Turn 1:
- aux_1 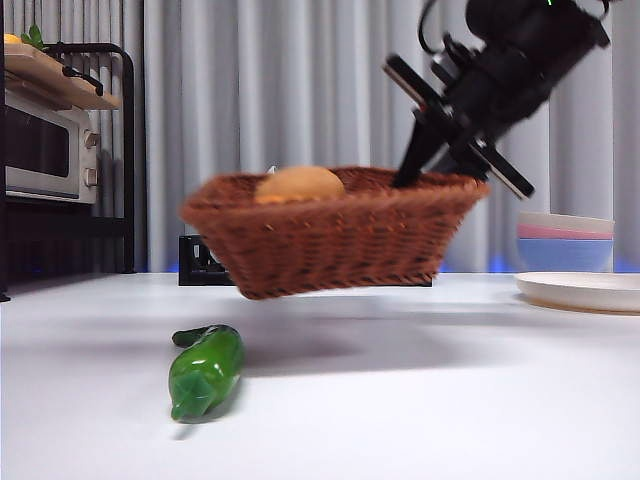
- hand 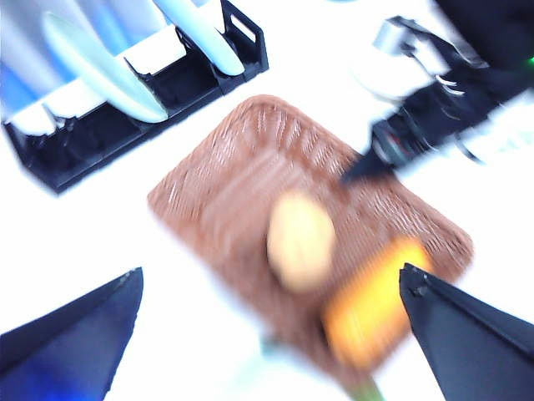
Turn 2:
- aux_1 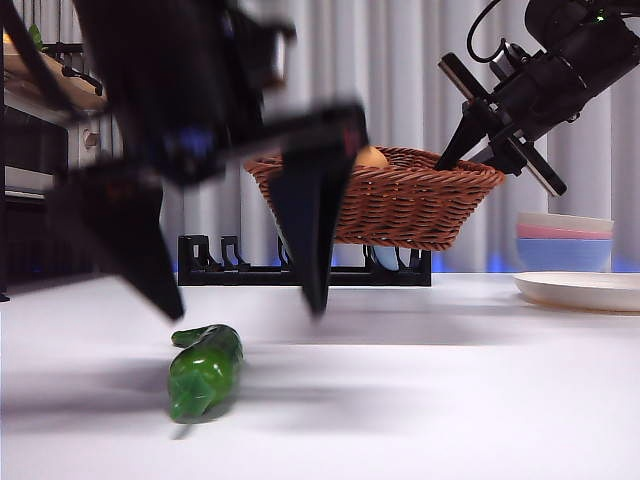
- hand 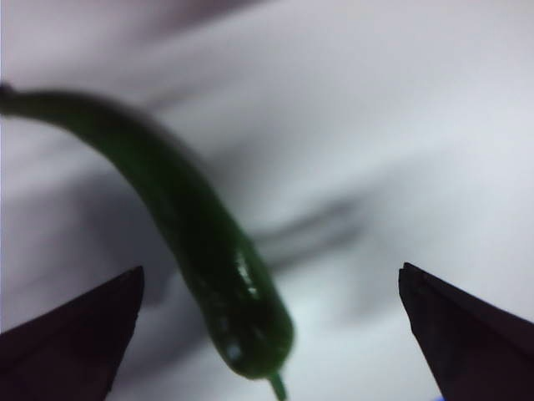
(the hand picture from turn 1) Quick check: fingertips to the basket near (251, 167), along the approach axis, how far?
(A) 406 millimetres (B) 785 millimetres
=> A
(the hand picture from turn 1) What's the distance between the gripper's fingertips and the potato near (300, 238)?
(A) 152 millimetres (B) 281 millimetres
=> B
